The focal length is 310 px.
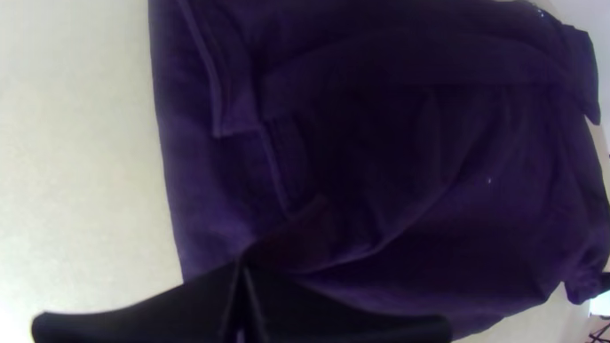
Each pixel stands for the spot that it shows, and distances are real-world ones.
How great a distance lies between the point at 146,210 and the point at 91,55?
10.1cm

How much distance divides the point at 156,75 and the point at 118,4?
0.07 meters

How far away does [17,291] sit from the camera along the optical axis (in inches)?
3.94

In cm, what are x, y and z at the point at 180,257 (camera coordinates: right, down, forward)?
(-6.0, 4.2, 13.7)

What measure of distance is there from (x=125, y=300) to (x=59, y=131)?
3.93 inches

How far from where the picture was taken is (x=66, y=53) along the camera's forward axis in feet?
0.44

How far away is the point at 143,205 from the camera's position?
0.446 feet

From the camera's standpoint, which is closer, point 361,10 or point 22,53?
point 22,53

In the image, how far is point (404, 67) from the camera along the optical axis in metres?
0.20

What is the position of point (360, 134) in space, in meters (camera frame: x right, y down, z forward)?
(0.033, -0.021, 0.177)

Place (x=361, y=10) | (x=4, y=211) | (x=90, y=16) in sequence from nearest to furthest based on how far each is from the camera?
(x=4, y=211)
(x=90, y=16)
(x=361, y=10)

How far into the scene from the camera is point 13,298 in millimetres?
98

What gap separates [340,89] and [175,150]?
0.10 metres

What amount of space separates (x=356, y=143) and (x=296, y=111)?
39 millimetres

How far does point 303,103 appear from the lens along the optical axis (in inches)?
6.59

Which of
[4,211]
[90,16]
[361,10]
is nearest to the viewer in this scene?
[4,211]

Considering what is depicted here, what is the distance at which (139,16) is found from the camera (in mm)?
153

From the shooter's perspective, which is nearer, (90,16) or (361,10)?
(90,16)

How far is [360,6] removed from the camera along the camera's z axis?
0.644 feet

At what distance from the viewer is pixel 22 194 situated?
11.2 centimetres

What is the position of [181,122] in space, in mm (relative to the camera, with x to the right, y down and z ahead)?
(-61, -26, 144)

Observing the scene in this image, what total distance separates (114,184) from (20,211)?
0.06m

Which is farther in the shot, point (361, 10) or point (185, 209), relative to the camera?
point (361, 10)
